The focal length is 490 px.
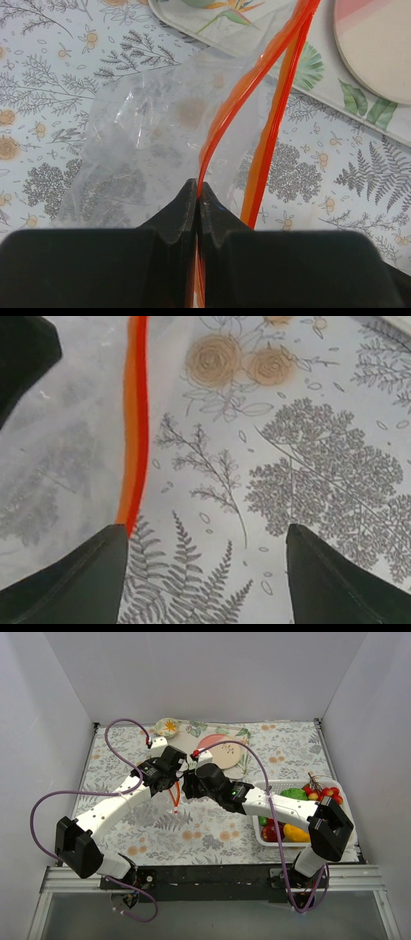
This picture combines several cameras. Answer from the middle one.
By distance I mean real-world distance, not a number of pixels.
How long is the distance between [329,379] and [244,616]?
0.161 meters

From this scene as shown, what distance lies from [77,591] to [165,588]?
22.8 cm

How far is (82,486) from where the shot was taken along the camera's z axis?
1.144ft

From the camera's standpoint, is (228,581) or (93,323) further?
(93,323)

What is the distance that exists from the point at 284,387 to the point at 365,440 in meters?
0.063

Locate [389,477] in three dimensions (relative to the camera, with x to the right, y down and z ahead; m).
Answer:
(0.111, 0.005, 0.293)

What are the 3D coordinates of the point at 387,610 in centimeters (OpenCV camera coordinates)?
(3.1, 2.4, 8.1)

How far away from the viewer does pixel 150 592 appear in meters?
0.320

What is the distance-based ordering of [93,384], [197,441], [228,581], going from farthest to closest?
[93,384] > [197,441] > [228,581]

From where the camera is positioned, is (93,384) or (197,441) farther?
(93,384)

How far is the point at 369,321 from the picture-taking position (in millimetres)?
314

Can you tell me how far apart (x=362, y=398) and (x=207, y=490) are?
0.115m

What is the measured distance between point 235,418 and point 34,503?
0.526 feet

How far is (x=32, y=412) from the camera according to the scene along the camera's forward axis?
373 mm

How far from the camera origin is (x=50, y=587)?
93 mm

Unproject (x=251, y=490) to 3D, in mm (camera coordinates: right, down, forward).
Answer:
(30, 14, 314)

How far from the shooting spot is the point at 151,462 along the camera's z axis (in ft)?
1.107

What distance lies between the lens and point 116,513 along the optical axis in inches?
13.29

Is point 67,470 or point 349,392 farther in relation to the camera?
point 67,470

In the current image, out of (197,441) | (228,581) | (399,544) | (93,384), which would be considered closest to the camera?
(399,544)

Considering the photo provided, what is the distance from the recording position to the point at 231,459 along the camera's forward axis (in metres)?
0.322

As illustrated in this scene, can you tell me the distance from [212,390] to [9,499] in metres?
0.172

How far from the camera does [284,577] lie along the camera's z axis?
0.298 metres
